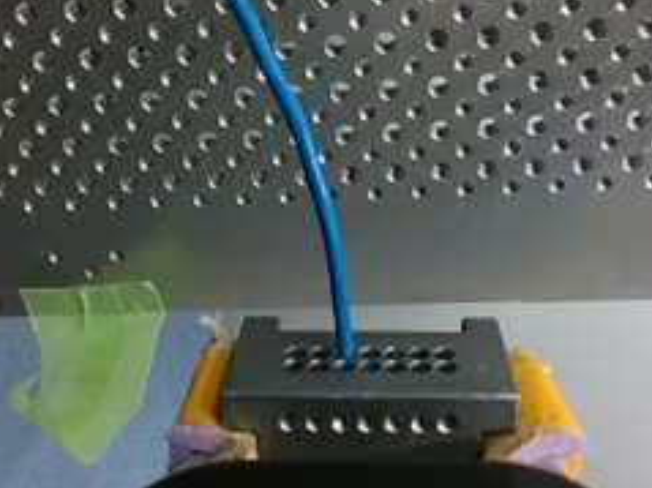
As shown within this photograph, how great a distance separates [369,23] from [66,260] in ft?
0.64

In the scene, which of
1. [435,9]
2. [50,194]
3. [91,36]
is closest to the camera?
[435,9]

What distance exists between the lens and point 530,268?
1.267ft

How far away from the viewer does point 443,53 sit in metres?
0.33

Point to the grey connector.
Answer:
[366, 358]

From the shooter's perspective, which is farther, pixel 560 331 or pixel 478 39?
pixel 560 331

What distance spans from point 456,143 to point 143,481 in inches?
13.53

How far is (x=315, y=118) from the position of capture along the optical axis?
0.35 meters

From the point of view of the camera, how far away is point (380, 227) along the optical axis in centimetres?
38.0

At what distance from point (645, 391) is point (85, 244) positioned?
0.31 meters

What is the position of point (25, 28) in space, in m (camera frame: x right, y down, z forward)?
(-0.120, -0.086, 0.336)

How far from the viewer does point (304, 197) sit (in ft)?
1.23

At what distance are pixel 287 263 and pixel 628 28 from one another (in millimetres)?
184

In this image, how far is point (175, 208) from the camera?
38.4 cm

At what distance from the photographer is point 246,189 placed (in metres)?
0.37

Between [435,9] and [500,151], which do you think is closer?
[435,9]

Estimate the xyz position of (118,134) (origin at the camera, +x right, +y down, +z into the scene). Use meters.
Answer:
(-0.090, -0.047, 0.362)

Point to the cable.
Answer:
[306, 148]

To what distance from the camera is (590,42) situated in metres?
0.32
